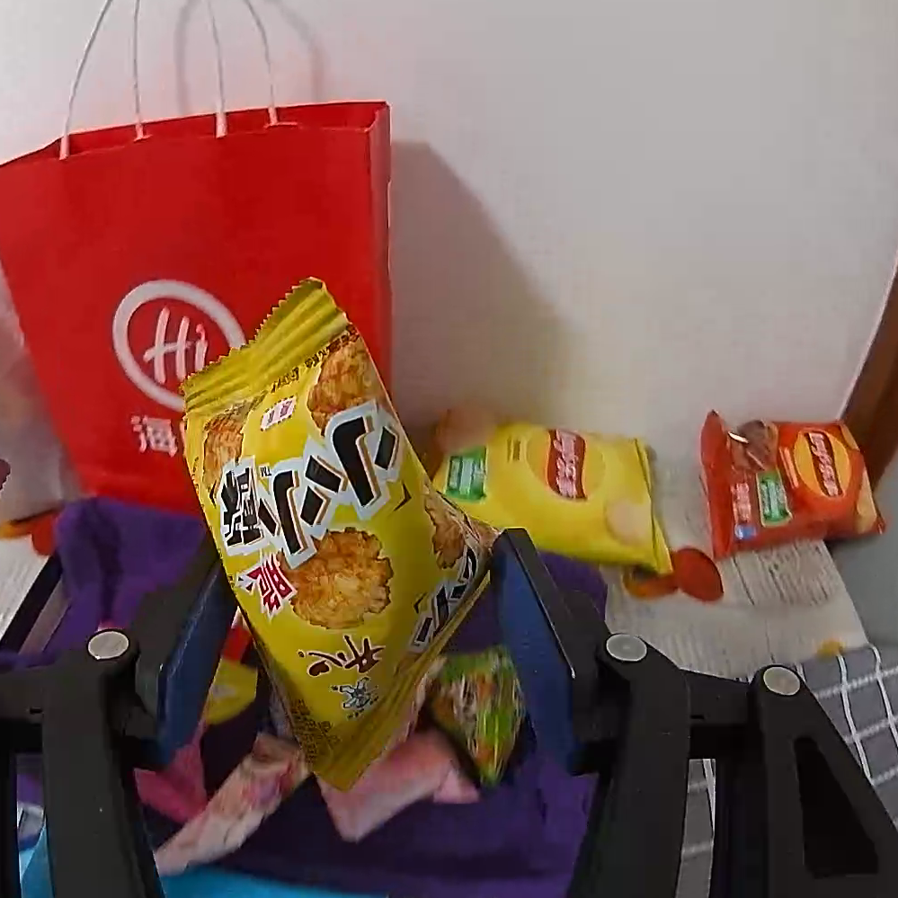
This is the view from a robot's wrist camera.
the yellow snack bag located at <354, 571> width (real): 3.8 centimeters
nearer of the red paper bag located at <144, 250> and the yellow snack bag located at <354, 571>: the yellow snack bag
